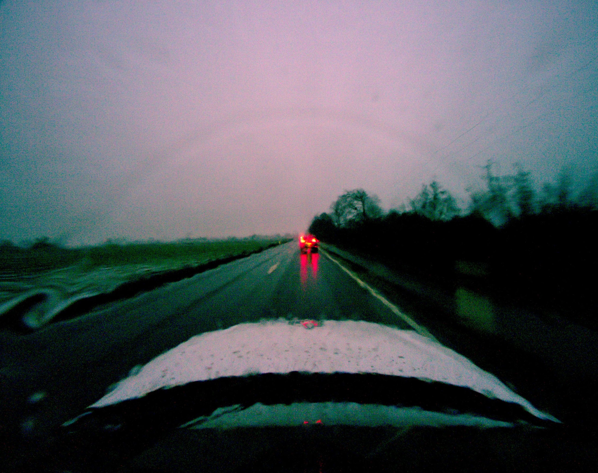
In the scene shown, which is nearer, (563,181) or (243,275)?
(243,275)

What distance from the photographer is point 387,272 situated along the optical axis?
413 inches

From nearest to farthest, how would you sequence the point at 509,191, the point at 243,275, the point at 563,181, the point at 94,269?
the point at 243,275
the point at 94,269
the point at 563,181
the point at 509,191

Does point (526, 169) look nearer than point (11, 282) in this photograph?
No

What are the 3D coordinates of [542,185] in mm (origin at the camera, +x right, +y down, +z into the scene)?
(26392, -5425, 24637)

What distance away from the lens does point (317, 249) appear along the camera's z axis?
22.2 meters

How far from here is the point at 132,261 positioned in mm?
30534

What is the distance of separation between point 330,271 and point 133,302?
686 cm

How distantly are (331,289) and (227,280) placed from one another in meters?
4.07

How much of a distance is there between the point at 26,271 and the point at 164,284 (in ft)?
86.9

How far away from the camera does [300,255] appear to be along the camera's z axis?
22126 millimetres

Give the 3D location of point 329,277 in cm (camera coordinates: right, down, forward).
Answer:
(96, 154, 820)

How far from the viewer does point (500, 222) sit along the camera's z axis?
2594 centimetres

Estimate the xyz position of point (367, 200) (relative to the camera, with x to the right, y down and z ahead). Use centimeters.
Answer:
(1120, -596, 3900)

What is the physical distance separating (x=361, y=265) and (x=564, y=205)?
79.3ft

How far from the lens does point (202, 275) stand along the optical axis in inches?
427

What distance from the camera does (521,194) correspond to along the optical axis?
1143 inches

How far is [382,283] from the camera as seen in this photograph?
758 cm

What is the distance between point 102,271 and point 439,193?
195 feet

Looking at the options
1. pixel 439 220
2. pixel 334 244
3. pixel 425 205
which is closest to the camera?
pixel 439 220

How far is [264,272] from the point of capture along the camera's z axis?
390 inches

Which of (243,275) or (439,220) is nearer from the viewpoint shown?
(243,275)

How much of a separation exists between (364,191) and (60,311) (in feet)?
126
